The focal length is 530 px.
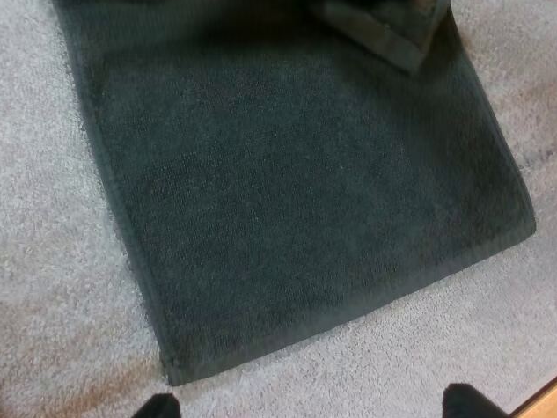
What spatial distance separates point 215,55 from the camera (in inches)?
14.91

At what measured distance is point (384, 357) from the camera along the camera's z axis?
1.228 ft

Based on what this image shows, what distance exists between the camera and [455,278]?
1.327ft

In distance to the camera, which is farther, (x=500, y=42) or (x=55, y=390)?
(x=500, y=42)

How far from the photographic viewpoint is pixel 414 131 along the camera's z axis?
41.4 cm

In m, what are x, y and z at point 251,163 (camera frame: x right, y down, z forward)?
(-0.019, -0.031, 0.369)

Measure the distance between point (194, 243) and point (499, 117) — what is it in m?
0.28

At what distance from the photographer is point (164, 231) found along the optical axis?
343mm

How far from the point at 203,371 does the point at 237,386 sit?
2.4 centimetres

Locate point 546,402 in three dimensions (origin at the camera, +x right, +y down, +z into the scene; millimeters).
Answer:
(204, 148, 405)

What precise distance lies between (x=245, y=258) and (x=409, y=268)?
0.12 meters

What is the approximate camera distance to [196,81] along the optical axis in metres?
0.37

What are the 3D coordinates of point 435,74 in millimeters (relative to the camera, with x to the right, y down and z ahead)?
(125, -108, 431)

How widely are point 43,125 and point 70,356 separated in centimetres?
14.2

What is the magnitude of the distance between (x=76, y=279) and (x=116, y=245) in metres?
0.03

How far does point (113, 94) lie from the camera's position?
13.98 inches

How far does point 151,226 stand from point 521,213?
291mm

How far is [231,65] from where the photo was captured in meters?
0.38

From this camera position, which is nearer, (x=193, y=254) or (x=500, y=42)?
(x=193, y=254)

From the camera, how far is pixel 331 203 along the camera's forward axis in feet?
1.25

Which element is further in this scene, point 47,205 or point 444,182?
point 444,182
